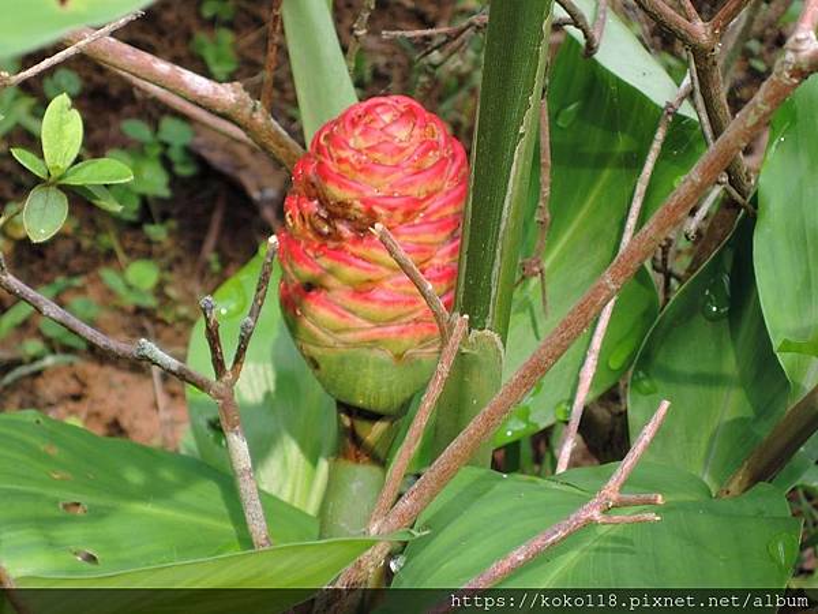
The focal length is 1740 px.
The z-distance from the camera to the small oval leaf at pixel (x=60, y=134) is 54.5 cm.
End to end, the small oval leaf at pixel (x=60, y=134) spans about 2.6 cm.
The span of the small oval leaf at pixel (x=60, y=134) from edge to edge is 1.2 cm.
From the image, the width of the red ginger flower is estimated at 5.5 cm.
